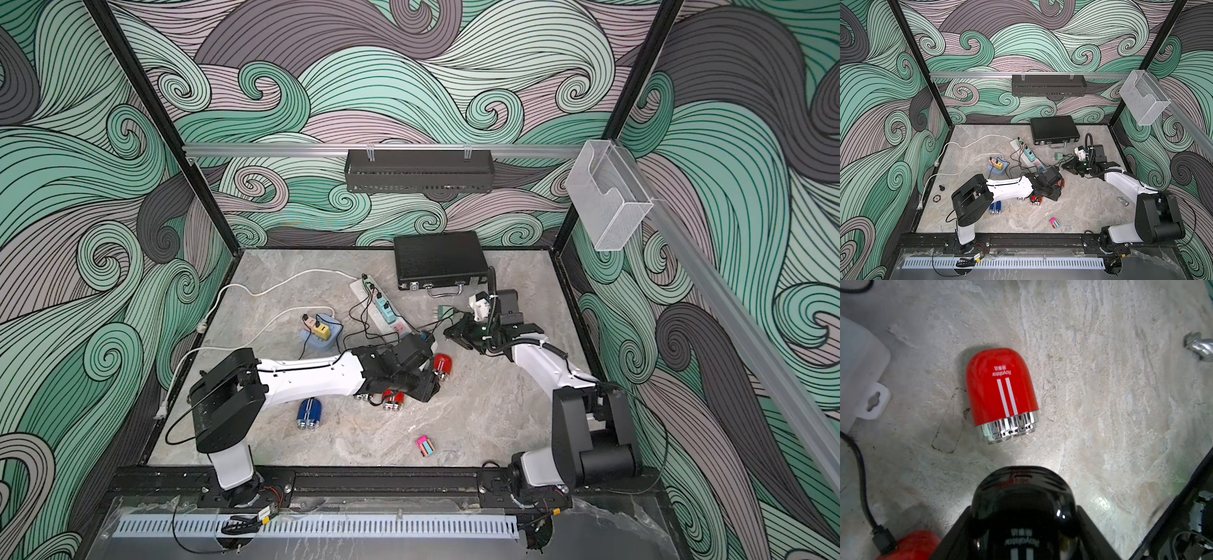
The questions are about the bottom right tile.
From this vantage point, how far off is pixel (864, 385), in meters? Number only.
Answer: 0.105
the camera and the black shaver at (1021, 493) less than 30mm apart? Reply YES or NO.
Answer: NO.
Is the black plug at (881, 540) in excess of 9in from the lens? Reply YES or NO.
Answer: NO.
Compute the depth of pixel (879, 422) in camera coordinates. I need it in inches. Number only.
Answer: 4.8
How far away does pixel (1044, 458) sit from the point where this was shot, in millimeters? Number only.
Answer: 166
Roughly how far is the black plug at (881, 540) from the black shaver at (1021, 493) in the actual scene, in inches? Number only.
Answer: 4.4
